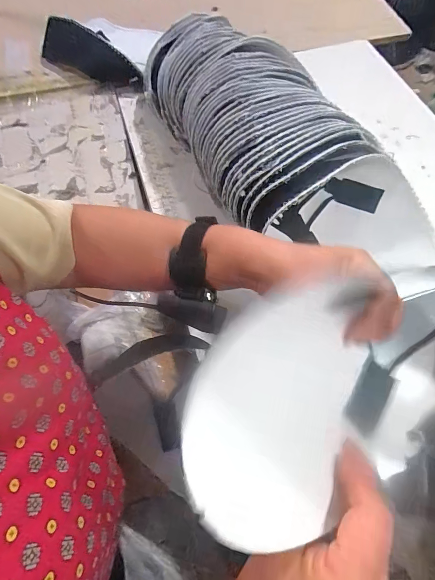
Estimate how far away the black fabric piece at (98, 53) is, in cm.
60.9
